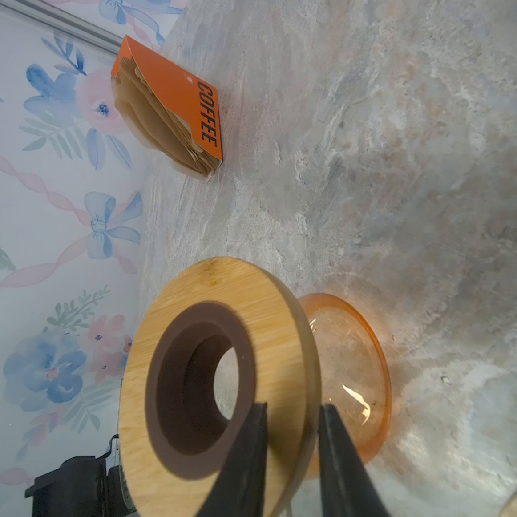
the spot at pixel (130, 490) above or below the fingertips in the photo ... below
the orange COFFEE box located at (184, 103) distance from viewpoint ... 35 cm
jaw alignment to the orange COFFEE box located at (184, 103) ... left: 12 cm, up: 7 cm
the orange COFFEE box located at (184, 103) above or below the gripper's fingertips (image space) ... above
